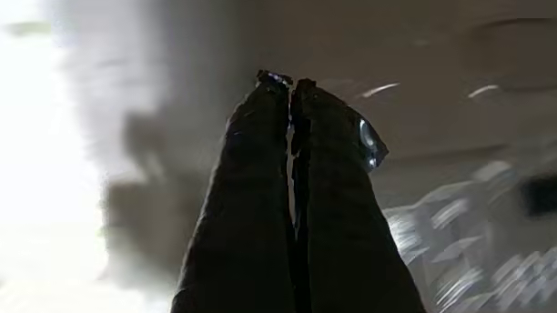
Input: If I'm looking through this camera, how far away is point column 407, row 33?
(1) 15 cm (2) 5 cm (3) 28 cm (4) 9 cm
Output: 3
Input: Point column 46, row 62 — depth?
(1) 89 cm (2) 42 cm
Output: 2
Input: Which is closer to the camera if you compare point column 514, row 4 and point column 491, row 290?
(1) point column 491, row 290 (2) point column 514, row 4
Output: 1
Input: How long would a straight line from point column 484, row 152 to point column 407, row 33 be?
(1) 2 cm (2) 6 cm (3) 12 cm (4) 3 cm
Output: 2
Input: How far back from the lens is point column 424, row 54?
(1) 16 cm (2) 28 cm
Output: 2
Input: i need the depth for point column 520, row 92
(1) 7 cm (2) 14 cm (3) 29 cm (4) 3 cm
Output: 3
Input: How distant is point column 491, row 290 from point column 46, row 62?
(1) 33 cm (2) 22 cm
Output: 1
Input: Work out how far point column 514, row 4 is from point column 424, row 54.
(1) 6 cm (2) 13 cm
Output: 1
